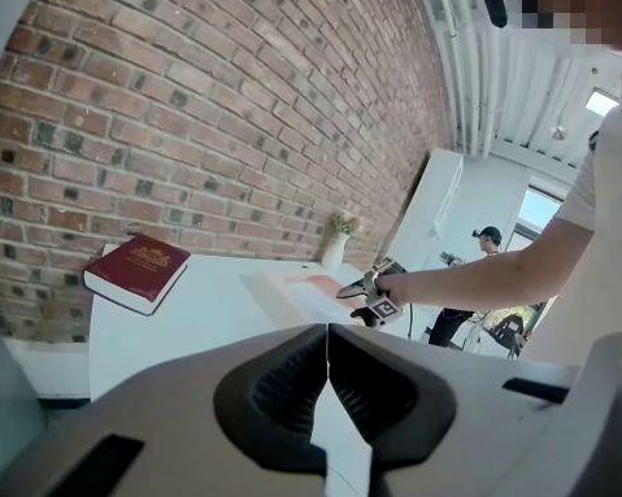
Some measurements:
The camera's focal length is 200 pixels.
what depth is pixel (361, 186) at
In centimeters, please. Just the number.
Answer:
112.9
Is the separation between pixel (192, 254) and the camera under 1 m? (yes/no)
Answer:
yes
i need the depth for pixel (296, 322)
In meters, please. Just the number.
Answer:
0.497
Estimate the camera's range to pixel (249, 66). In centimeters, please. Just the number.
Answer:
43.9
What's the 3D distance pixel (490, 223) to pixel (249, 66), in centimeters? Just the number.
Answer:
329.8
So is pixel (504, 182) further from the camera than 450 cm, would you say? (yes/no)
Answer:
no
